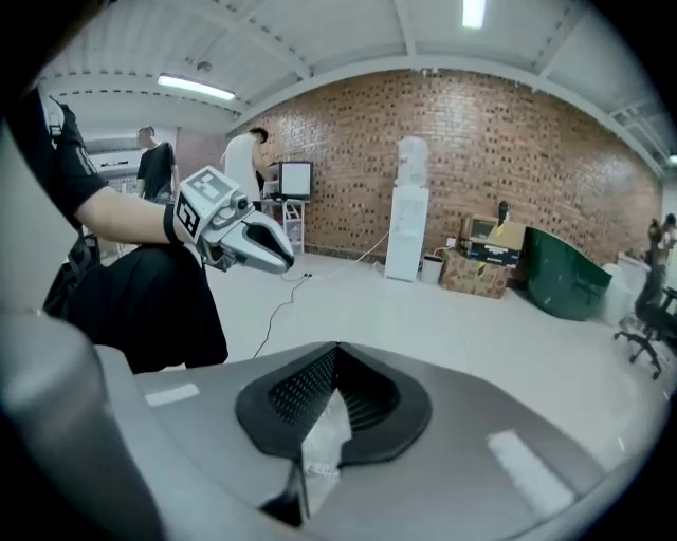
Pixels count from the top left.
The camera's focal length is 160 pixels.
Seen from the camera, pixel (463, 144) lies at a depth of 3.6 ft.
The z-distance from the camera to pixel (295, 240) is 7.0 ft.
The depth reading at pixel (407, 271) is 4.6 ft.
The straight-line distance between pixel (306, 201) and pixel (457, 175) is 5.8 ft.
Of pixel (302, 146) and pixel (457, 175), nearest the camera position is pixel (457, 175).
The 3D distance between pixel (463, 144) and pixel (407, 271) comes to 4.7 ft.
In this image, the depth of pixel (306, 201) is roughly 6.5 ft.
